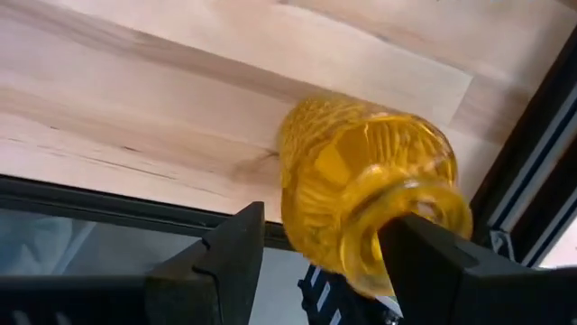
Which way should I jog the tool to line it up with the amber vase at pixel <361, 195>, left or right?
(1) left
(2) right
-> 2
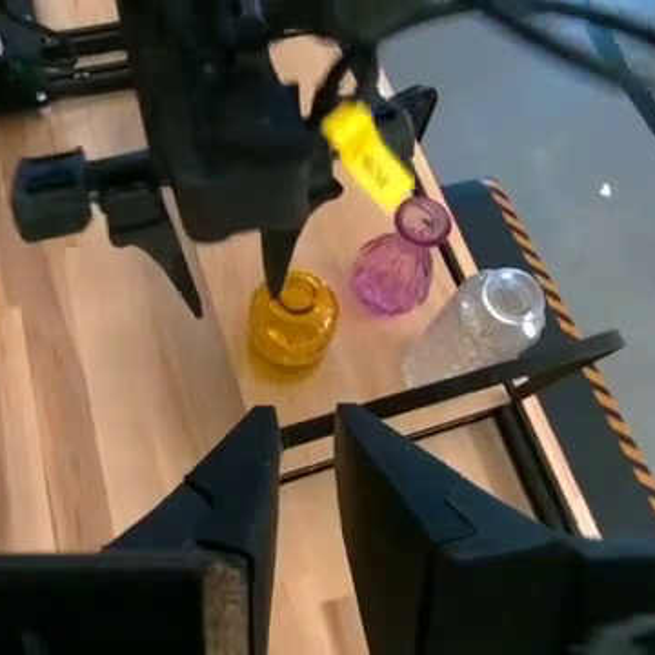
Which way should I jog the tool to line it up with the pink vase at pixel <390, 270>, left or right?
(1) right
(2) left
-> 1
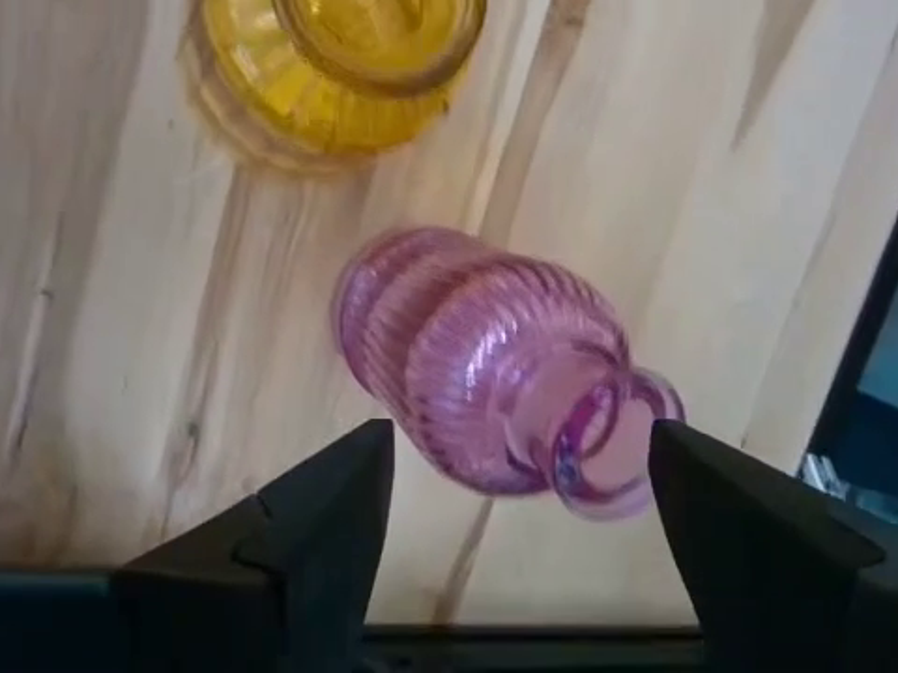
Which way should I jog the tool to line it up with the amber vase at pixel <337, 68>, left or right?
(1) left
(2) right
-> 1
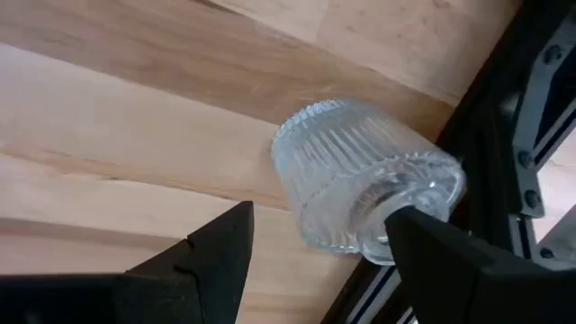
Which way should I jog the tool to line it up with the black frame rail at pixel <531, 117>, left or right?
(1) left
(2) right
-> 2
